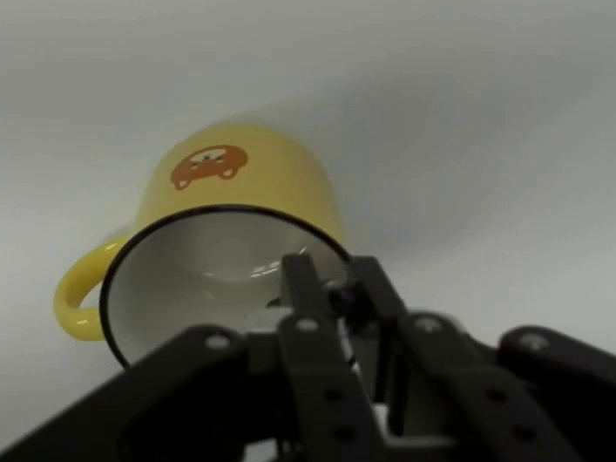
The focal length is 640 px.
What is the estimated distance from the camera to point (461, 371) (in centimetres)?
10.9

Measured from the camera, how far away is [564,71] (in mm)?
278

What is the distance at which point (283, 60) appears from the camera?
10.35 inches

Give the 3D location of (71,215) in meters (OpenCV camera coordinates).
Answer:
(-0.113, -0.007, 0.293)

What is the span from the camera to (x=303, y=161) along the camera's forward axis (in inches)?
10.23

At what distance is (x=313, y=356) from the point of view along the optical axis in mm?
118

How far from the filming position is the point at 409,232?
0.32 metres

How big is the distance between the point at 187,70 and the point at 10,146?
0.290 feet

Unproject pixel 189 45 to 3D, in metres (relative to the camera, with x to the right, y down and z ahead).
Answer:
(-0.048, -0.076, 0.256)

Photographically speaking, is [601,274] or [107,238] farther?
[601,274]

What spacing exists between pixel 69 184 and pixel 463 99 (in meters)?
0.18

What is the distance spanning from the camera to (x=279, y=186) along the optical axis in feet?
0.72

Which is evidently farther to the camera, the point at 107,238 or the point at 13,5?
the point at 107,238

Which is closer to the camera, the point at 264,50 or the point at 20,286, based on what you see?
the point at 264,50

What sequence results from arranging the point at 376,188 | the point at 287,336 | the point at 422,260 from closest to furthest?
the point at 287,336, the point at 376,188, the point at 422,260

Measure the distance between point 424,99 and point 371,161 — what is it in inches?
1.37

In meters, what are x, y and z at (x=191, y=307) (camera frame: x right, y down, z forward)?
(-0.049, 0.032, 0.266)

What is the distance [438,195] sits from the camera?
305 mm

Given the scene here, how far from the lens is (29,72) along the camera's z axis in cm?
25.4

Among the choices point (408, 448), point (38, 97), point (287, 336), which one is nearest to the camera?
point (408, 448)

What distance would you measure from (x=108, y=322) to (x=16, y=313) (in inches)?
5.68

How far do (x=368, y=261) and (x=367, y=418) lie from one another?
2.97 inches
